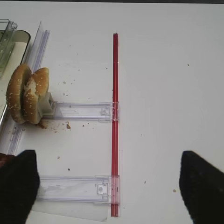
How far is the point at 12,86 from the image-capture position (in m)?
0.327

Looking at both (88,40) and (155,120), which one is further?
(88,40)

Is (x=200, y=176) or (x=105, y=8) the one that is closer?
(x=200, y=176)

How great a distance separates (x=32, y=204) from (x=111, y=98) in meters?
0.324

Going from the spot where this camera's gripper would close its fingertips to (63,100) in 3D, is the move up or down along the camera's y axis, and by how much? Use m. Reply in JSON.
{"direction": "up", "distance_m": 0.051}

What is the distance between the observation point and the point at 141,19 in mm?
575

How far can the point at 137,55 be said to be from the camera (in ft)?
1.637

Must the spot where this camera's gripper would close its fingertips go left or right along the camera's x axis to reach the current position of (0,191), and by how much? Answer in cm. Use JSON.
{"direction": "left", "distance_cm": 3.9}

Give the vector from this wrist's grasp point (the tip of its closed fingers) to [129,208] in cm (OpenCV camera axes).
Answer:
(2.6, 10.3, 19.8)

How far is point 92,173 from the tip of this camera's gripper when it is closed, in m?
0.234

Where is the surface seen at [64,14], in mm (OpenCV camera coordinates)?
(-123, -252, 582)

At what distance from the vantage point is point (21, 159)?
0.103 metres

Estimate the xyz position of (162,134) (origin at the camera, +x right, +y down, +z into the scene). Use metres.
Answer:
(0.084, 0.038, 0.386)

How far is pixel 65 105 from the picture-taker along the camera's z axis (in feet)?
1.362

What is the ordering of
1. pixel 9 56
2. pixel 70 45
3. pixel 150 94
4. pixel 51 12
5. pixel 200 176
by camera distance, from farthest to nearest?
pixel 51 12, pixel 70 45, pixel 9 56, pixel 150 94, pixel 200 176

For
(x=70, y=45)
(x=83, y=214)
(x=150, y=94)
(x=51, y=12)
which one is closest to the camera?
(x=83, y=214)

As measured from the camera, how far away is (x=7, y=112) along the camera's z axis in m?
0.395

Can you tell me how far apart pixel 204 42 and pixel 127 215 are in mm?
414

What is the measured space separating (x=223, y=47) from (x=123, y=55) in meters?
0.229

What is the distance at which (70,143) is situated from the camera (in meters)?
0.372

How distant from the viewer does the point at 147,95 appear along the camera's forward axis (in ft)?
1.421

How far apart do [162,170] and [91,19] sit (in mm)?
414

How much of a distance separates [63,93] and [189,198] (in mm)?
355

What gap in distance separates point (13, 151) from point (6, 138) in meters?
0.028

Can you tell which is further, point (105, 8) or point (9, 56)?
point (105, 8)

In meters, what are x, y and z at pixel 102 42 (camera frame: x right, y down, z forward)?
(-0.022, -0.160, 0.520)

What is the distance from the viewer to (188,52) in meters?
0.506
